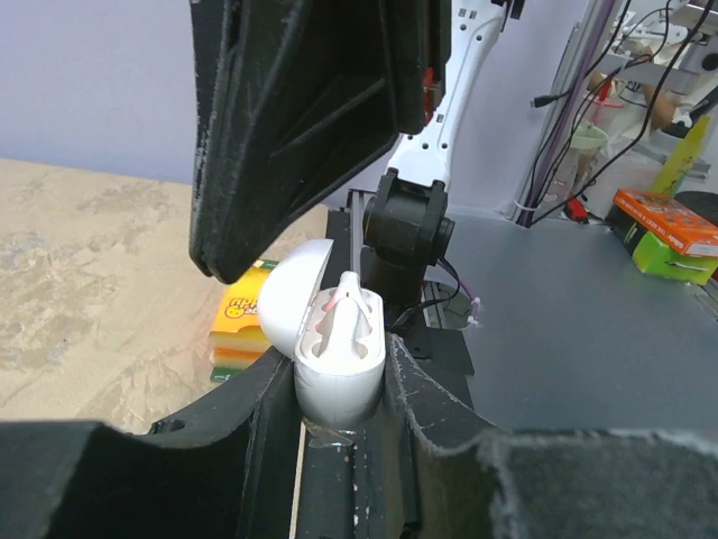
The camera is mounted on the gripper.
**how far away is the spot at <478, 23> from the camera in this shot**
About 41.4 centimetres.

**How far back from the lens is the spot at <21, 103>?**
About 65.7 centimetres.

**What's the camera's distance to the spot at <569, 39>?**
About 61.9 centimetres.

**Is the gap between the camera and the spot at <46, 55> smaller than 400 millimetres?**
No.

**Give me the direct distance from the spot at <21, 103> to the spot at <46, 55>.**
About 9.2 centimetres.

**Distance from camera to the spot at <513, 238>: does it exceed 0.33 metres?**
Yes.

